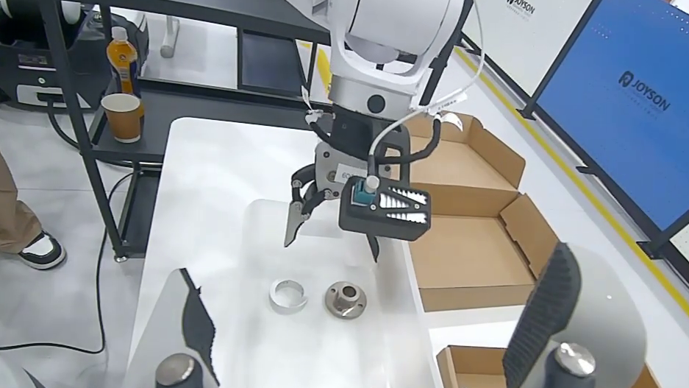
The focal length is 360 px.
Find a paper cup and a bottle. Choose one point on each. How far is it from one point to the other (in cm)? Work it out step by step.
Paper cup: pixel (120, 107), depth ≈ 77.5 cm
Bottle: pixel (120, 53), depth ≈ 77.4 cm
Offset across the image ≈ 12.2 cm
Depth offset = 77.5 - 77.4 = 0.1 cm
Straight-line distance = sqrt(offset across the image^2 + depth offset^2) = sqrt(12.2^2 + 0.1^2) = 12.2 cm
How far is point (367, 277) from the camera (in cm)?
49.8
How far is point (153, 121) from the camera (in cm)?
87.3
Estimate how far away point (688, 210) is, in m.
1.707
